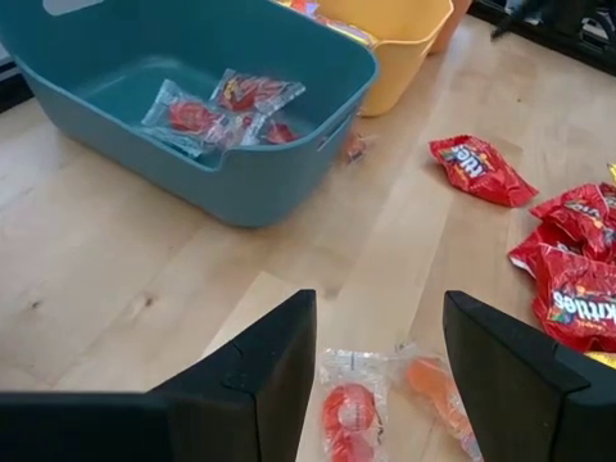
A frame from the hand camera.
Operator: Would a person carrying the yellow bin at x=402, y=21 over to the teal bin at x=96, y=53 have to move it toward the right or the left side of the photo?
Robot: Left
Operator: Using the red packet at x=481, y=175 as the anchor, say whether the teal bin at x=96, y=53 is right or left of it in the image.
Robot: Left
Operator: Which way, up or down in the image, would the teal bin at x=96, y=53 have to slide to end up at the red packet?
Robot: Down
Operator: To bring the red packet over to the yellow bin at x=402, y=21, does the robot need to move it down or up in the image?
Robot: Up
